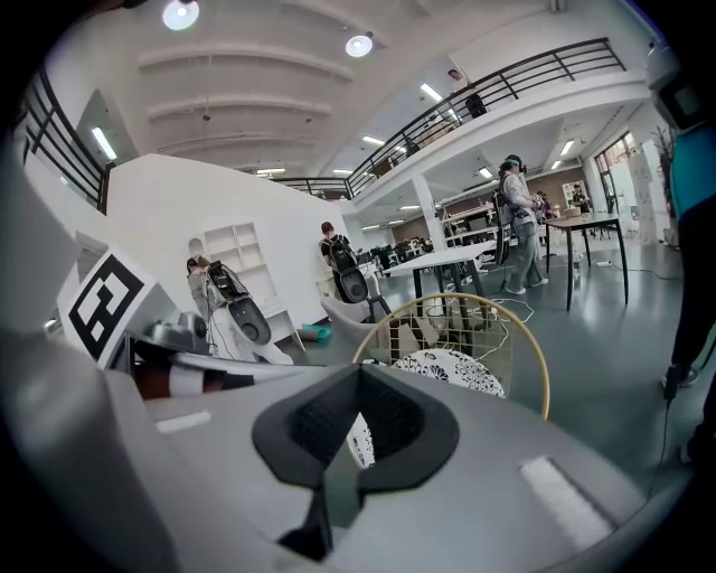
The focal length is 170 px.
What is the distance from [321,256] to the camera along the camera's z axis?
9.529 feet

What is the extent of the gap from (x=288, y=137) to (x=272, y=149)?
954 mm

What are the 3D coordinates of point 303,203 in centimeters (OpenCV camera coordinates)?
(-102.0, -140.1, 275.0)

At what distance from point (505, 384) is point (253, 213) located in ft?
10.603

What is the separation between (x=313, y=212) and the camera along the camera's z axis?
9.435ft

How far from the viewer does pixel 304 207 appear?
9.064 feet

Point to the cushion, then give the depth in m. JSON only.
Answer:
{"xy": [450, 370], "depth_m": 0.410}

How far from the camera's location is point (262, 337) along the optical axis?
134.3cm

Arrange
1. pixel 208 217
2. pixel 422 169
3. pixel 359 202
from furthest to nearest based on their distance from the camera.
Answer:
pixel 359 202, pixel 422 169, pixel 208 217

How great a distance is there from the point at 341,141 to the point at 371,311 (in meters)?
6.426

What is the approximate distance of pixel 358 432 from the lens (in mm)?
377

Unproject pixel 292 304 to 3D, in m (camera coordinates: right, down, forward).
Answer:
(-1.017, 0.335, 2.384)

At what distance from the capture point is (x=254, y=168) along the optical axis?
17.796 ft

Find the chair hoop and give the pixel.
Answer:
[540, 362]

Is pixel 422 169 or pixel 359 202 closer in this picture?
pixel 422 169

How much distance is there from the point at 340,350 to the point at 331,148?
22.477 feet

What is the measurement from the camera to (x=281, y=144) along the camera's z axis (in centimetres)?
510.1

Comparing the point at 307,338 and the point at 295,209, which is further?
the point at 295,209

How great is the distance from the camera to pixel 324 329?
227.0 cm
